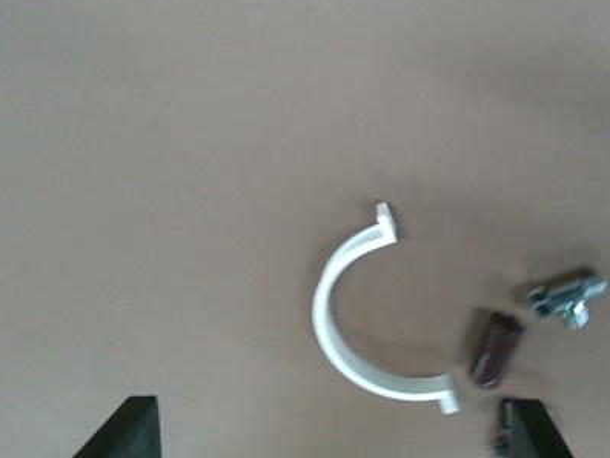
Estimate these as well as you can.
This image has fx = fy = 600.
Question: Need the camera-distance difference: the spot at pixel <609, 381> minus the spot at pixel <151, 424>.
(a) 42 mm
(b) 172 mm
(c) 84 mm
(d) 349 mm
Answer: (d)

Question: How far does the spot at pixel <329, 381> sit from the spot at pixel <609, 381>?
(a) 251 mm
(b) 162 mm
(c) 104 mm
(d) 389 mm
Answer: (a)

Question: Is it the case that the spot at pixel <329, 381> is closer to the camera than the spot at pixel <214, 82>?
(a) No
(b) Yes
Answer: (a)

